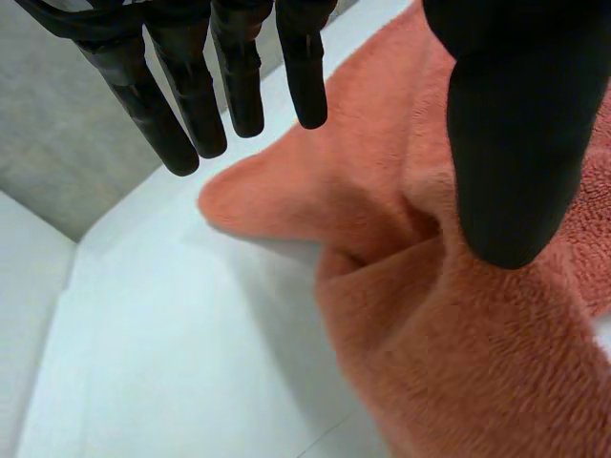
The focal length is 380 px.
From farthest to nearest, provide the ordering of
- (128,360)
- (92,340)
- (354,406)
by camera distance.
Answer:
(92,340)
(128,360)
(354,406)

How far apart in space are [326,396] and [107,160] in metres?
0.546

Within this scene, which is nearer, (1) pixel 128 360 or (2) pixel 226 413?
(2) pixel 226 413

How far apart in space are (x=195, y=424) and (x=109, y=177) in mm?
496

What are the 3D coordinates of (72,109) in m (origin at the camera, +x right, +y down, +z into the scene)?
(-0.334, -0.176, 0.529)

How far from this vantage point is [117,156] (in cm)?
58.2

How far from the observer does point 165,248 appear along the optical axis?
38.0cm

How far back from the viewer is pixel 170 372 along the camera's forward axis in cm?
24.8

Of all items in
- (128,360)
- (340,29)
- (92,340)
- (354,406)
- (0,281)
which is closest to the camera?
(354,406)

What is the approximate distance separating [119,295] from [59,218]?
311 mm

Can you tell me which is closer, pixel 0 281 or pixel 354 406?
pixel 354 406

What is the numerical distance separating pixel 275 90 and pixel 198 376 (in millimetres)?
426

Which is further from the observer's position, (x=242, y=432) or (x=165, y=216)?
(x=165, y=216)

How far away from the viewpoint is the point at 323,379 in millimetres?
183

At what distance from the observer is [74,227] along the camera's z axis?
60.0cm

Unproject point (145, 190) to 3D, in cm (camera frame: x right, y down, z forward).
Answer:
(-24.3, -6.3, 56.6)

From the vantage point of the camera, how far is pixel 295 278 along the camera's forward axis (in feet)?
0.793

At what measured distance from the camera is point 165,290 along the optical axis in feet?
1.057

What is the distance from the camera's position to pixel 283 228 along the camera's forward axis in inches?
10.53

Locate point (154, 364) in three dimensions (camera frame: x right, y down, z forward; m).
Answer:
(-0.108, 0.093, 0.264)

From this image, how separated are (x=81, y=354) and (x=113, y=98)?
14.98 inches

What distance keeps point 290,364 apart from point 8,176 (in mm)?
558

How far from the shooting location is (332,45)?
1.700ft
